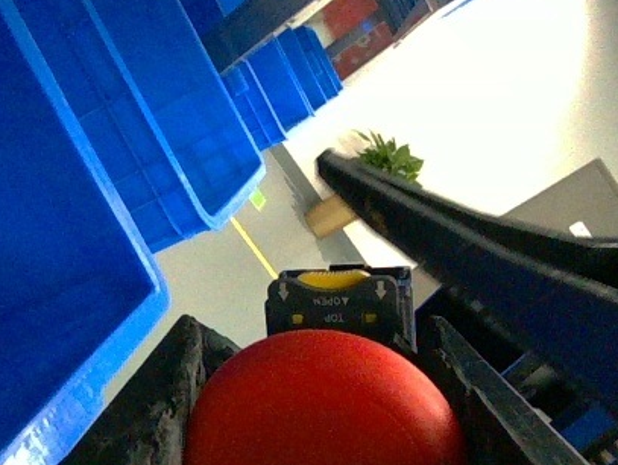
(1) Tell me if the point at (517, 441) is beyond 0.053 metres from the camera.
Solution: Yes
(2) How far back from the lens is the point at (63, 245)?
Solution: Roughly 0.352 metres
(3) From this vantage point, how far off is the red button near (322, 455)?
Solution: Roughly 0.076 metres
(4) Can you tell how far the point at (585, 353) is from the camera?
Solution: Roughly 0.125 metres
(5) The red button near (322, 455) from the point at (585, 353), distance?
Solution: Roughly 0.071 metres
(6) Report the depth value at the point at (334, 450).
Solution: Roughly 0.076 metres
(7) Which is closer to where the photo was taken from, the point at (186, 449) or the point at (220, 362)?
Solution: The point at (186, 449)
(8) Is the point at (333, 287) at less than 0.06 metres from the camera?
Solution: No
